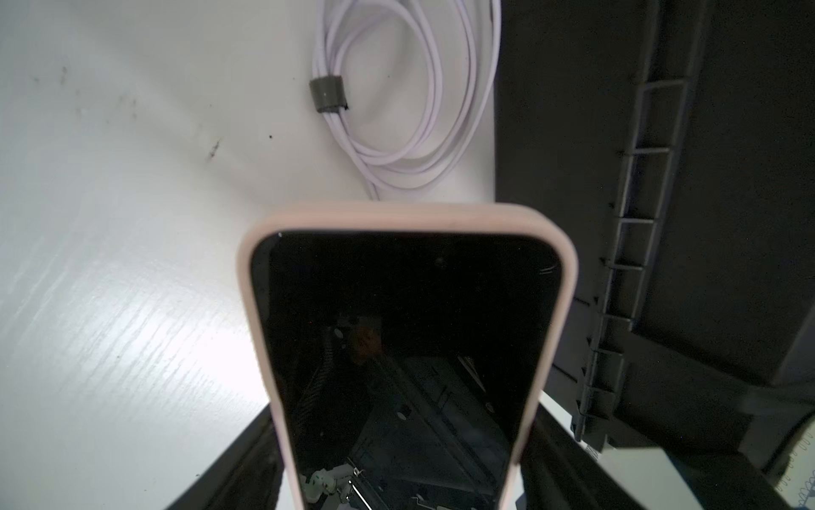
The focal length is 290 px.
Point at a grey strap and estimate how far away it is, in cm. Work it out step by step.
Pixel: (328, 92)
Endpoints: (312, 97), (344, 91)
Apparent span = √((344 − 312)² + (97 − 91)²) = 33 px
Real span ≈ 1.6 cm
Depth = focal length × real span ÷ apparent span = 290 × 1.6 ÷ 33 = 14.1 cm
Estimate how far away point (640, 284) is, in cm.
15.7
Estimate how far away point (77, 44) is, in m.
0.101
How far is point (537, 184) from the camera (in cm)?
19.5
